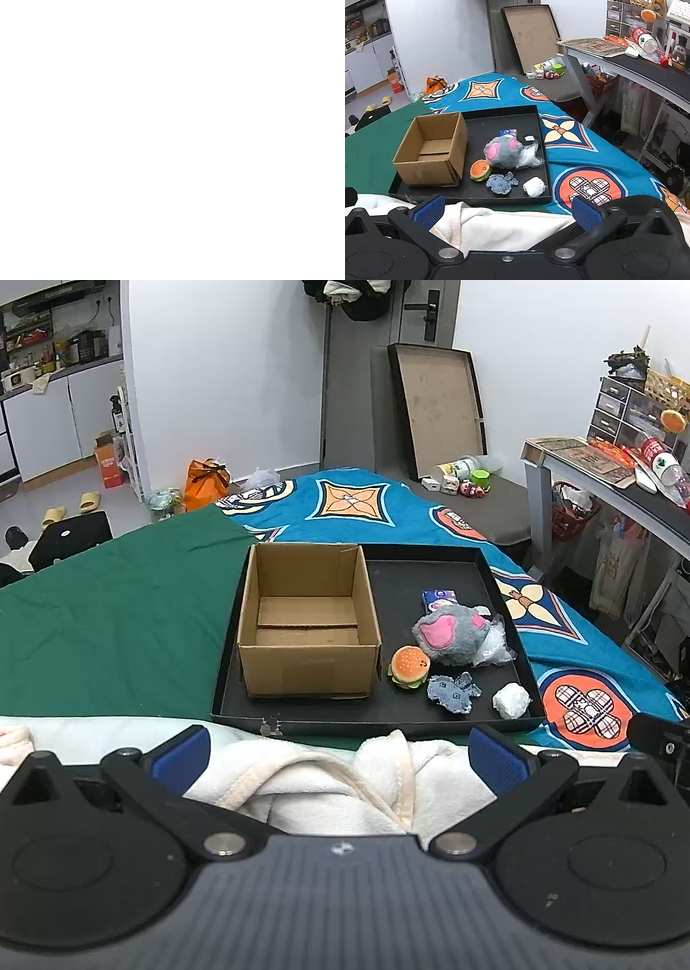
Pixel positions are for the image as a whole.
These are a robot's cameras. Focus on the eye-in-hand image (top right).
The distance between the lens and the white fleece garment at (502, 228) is 0.332 m.
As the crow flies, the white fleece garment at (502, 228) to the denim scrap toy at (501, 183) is 0.114 m.
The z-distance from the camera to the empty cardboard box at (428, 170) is 0.391 m.
